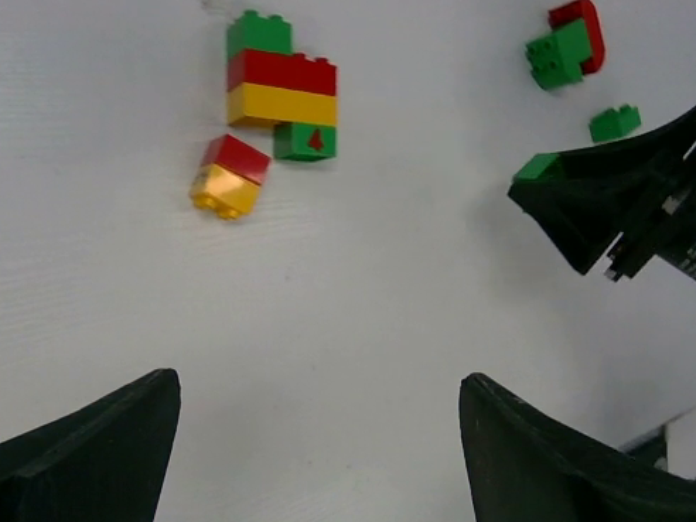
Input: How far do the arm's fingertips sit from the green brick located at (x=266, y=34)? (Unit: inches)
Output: 10.1
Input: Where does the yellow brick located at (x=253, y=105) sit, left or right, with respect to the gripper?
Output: left
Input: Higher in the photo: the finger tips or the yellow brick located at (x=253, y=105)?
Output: the yellow brick located at (x=253, y=105)
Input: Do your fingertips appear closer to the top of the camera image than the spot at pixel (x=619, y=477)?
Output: yes
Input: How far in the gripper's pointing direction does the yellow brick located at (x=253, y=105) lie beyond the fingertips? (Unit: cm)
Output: 22.2
